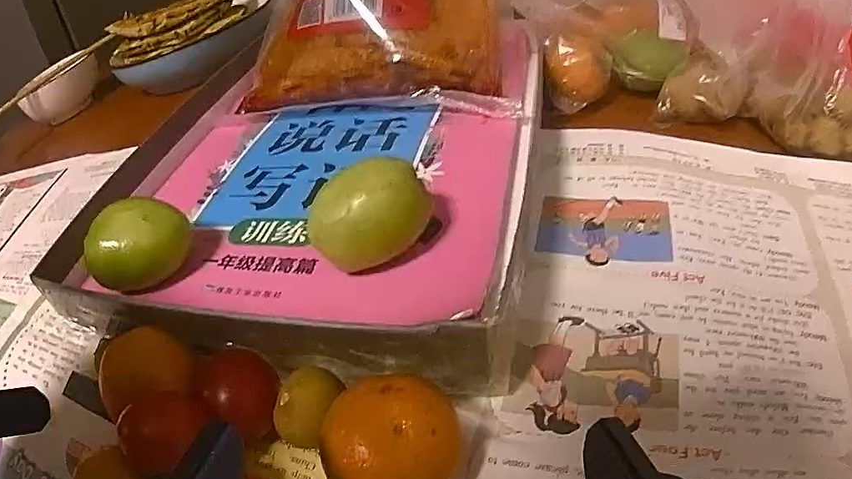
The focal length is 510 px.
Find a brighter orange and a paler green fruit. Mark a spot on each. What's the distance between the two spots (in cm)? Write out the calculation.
Brighter orange: pixel (392, 446), depth ≈ 13.1 cm
Paler green fruit: pixel (374, 209), depth ≈ 18.4 cm
Difference in the image plane ≈ 7.1 cm
Depth difference = 18.4 - 13.1 = 5.3 cm
Total distance = sqrt(difference in the image plane^2 + depth difference^2) = sqrt(7.1^2 + 5.3^2) = 8.9 cm
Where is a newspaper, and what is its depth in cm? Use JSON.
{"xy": [782, 326], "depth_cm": 16.6}
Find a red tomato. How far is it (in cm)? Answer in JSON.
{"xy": [235, 379], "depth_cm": 15.8}
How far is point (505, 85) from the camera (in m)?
0.283
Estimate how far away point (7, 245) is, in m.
0.306
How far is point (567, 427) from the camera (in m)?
0.158
